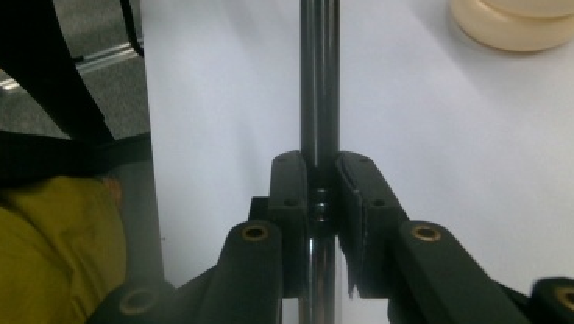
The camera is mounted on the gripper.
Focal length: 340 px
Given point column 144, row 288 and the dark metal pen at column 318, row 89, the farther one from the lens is the dark metal pen at column 318, row 89.
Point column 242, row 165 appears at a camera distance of 25 centimeters.
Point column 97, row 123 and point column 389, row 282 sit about 53 centimeters from each other.
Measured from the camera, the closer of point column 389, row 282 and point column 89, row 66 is point column 389, row 282.
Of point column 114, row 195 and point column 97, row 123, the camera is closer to point column 114, row 195.
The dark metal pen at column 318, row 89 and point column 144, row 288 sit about 6 centimeters from each other.
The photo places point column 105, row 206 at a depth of 34 centimeters.
